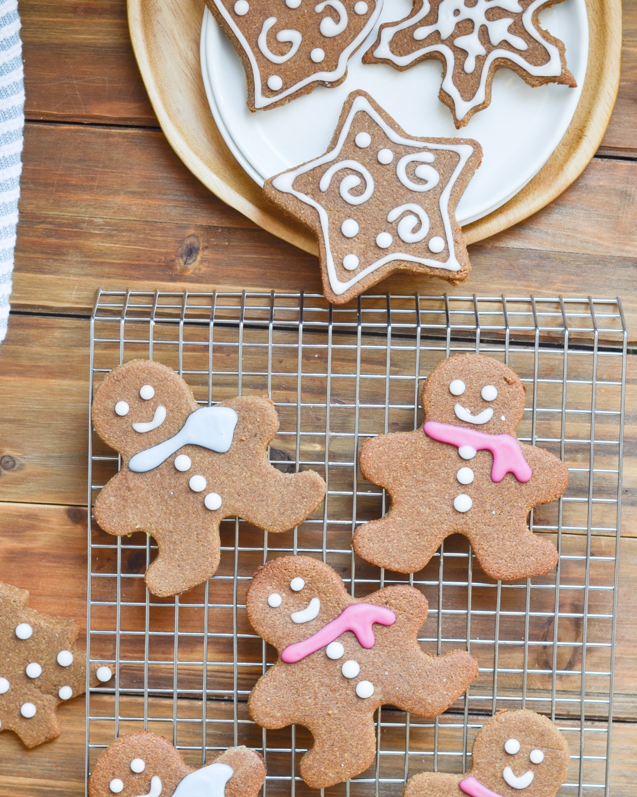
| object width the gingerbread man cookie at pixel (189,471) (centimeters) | 9 |
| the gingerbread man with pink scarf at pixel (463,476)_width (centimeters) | 9 |
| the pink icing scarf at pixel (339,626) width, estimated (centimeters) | 2 |
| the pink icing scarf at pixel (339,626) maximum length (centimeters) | 5 |
